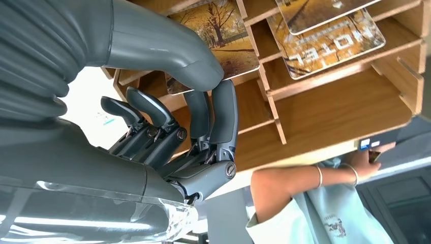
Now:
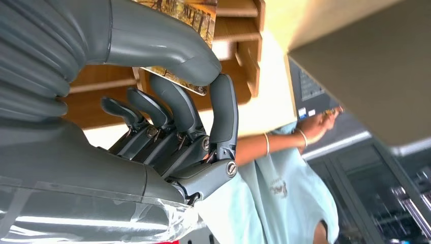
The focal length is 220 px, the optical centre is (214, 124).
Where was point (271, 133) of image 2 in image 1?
[323, 165]
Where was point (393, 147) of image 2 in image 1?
out of view
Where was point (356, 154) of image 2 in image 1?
[399, 186]
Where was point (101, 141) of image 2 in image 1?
hidden
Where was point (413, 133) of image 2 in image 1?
out of view
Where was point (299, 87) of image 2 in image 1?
hidden
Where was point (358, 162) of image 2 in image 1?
[401, 196]
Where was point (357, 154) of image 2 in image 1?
[401, 186]
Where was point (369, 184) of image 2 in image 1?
[416, 222]
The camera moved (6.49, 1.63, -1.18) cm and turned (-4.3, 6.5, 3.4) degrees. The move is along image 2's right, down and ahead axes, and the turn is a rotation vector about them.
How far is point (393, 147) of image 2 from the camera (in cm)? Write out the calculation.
Match in image 1: out of view, so can't triangulate
Depth ~ 14.8 cm
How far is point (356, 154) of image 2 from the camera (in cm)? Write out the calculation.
Match in image 1: (399, 186)
Lens distortion: small
Without the rotation = (399, 186) rotated by (4.3, -6.5, -3.4) degrees = (360, 155)
Disparity in x = 360 - 356 = 4 px, too small to triangulate
Depth ~ 331.4 cm
